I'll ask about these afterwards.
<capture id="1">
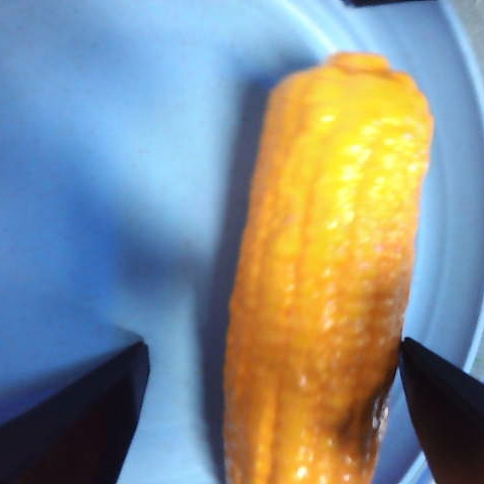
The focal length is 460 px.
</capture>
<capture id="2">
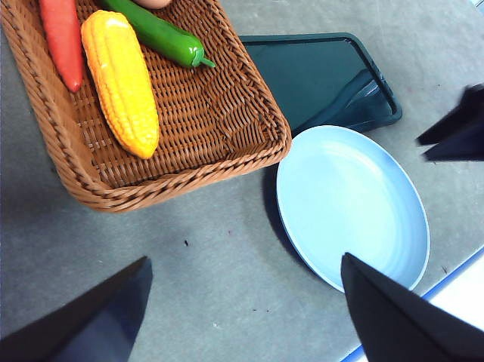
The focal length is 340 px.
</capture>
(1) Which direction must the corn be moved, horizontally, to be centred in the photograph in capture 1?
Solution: left
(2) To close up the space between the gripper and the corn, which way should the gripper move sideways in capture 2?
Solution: left
